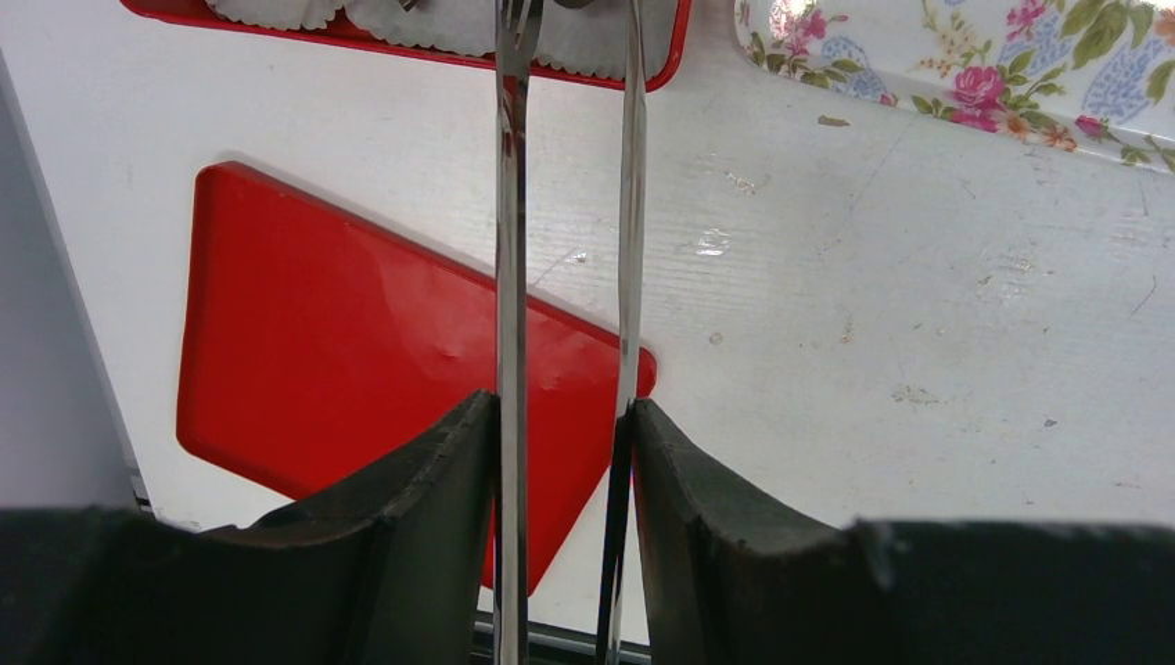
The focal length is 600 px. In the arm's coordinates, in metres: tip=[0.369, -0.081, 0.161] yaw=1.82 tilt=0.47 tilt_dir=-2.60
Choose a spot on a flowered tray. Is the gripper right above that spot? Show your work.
Flowered tray: pixel (1034, 69)
Where the gripper would land: (622, 244)
Offset right in the picture ≈ 0.153 m
Offset up in the picture ≈ 0.076 m
Picture right, in the arm's axes = (cos(yaw), sin(yaw)) = (cos(1.82), sin(1.82)) = (-0.247, 0.969)
Picture up, in the arm's axes = (-sin(yaw), cos(yaw)) = (-0.969, -0.247)
Move = offset right · picture right + offset up · picture up = 0.153 · (-0.247, 0.969) + 0.076 · (-0.969, -0.247) = (-0.111, 0.129) m
Target = tip + move = (0.369, -0.081) + (-0.111, 0.129) = (0.258, 0.048) m
Distance to move = √((-0.111)² + 0.129²) = 0.170 m
Lined up (within 0.02 m)? 0.170 ≥ 0.02, so no
